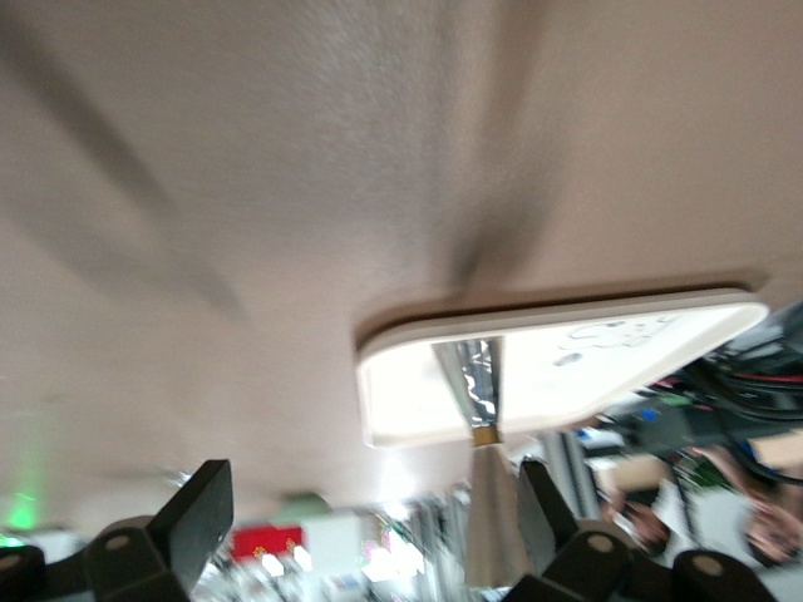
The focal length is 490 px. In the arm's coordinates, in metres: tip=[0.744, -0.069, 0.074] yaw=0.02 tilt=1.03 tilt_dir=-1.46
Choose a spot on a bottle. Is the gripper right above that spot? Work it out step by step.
Bottle: at (483, 415)
Spot straight below the gripper: (349, 292)
Gap right in the image ≈ 0.056 m
Gap up in the image ≈ -0.078 m
Image right, in the arm's axes = (cos(yaw), sin(yaw)) = (cos(0.02), sin(0.02)) = (1.000, 0.020)
Image up, in the arm's axes = (-sin(yaw), cos(yaw)) = (-0.020, 1.000)
Move = gap right · image right + gap up · image up = 0.056 · (1.000, 0.020) + (-0.078) · (-0.020, 1.000) = (0.058, -0.077) m
New position = tip + move = (0.744, -0.069) + (0.058, -0.077) = (0.802, -0.146) m
Length of the move = √(0.058² + (-0.077)²) = 0.096 m
Lined up (within 0.02 m)? 0.096 ≥ 0.02, so no
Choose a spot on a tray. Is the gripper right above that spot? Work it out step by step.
Tray: at (414, 401)
Spot straight below the gripper: (349, 292)
Gap right in the image ≈ 0.028 m
Gap up in the image ≈ -0.196 m
Image right, in the arm's axes = (cos(yaw), sin(yaw)) = (cos(0.02), sin(0.02)) = (1.000, 0.020)
Image up, in the arm's axes = (-sin(yaw), cos(yaw)) = (-0.020, 1.000)
Move = gap right · image right + gap up · image up = 0.028 · (1.000, 0.020) + (-0.196) · (-0.020, 1.000) = (0.032, -0.195) m
New position = tip + move = (0.744, -0.069) + (0.032, -0.195) = (0.776, -0.264) m
Length of the move = √(0.032² + (-0.195)²) = 0.198 m
Lined up (within 0.02 m)? 0.198 ≥ 0.02, so no
